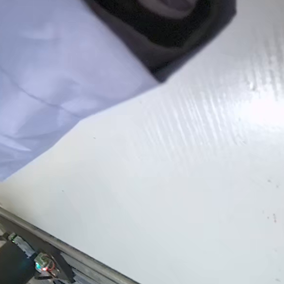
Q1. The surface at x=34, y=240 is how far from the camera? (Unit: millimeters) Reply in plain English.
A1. The surface at x=34, y=240 sits 485 millimetres from the camera.

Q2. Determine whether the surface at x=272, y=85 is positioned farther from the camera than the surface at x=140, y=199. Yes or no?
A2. no

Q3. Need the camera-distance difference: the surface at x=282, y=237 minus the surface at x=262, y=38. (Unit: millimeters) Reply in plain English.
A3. The surface at x=282, y=237 is farther from the camera than the surface at x=262, y=38 by 41 millimetres.

